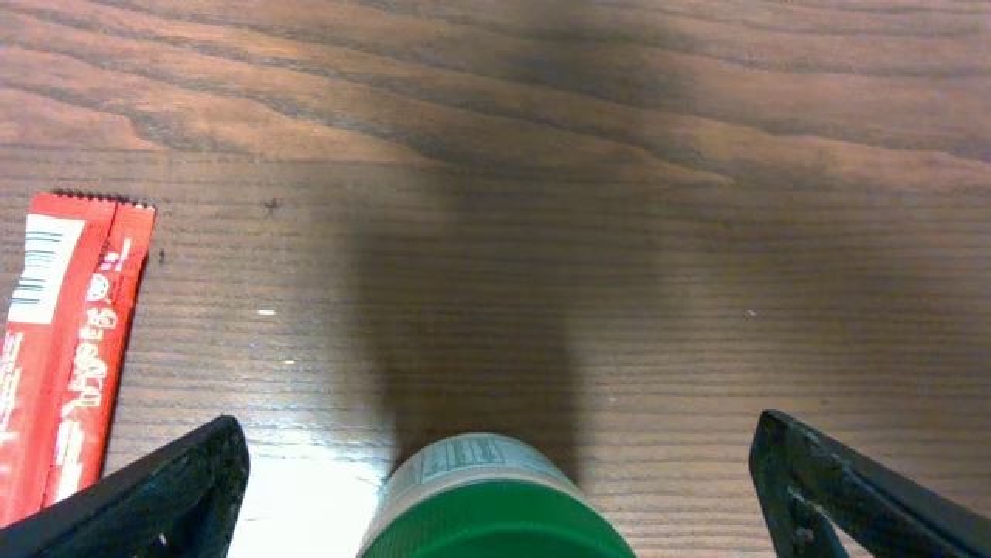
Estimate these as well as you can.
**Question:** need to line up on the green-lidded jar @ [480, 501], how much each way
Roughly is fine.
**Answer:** left by 2 mm; down by 4 mm

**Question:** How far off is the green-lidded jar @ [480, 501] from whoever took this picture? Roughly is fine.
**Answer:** 92 mm

